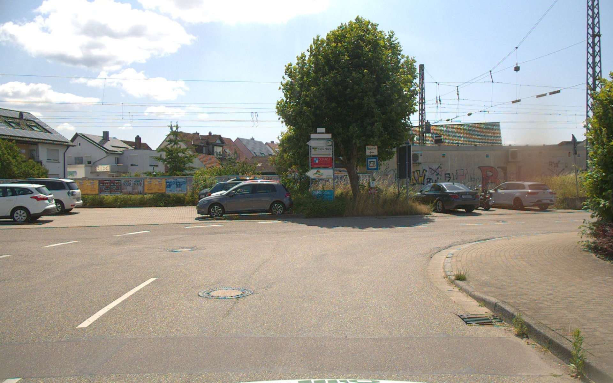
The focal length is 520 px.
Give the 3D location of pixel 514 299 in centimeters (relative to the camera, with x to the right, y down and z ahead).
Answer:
(258, 135, 655)

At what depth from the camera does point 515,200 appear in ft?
89.2

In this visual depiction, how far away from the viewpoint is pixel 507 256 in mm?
10870

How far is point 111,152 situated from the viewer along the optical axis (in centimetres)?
7307

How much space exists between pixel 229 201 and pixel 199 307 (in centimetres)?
1580

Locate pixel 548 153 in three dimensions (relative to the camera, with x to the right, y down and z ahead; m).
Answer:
(15.63, -2.20, 33.94)

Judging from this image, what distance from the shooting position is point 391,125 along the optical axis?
78.2 ft

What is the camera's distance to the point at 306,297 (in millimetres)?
7134

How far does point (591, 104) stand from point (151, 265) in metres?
10.3

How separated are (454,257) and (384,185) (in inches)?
772

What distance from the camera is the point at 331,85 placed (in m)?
23.2

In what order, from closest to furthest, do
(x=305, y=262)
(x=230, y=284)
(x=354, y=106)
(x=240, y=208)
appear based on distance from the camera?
(x=230, y=284), (x=305, y=262), (x=240, y=208), (x=354, y=106)

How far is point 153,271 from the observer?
9573 mm

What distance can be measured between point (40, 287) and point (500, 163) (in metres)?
30.0

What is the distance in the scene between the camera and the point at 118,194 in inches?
1212

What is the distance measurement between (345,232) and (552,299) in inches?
434

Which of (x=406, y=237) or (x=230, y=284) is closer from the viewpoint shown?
(x=230, y=284)

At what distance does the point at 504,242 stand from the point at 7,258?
40.7 ft

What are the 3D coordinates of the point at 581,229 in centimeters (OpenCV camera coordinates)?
(583, 84, 1115)

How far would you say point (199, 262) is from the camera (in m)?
10.7

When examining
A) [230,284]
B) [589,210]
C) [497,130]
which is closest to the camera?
[230,284]

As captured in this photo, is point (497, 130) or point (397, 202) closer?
point (397, 202)

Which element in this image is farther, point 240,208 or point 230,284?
point 240,208
